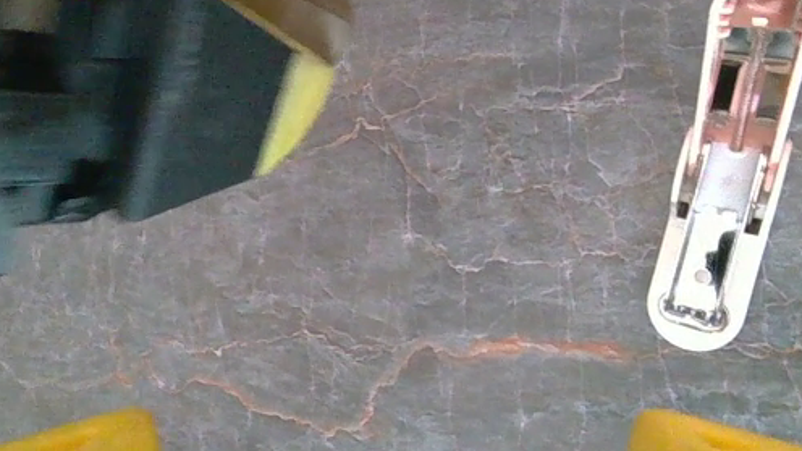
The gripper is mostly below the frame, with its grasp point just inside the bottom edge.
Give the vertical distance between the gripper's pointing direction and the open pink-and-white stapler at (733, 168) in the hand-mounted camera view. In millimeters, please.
3 up
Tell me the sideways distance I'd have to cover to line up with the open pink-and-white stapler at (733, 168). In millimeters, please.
97 right
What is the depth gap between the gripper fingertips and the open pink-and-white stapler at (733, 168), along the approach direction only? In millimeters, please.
96
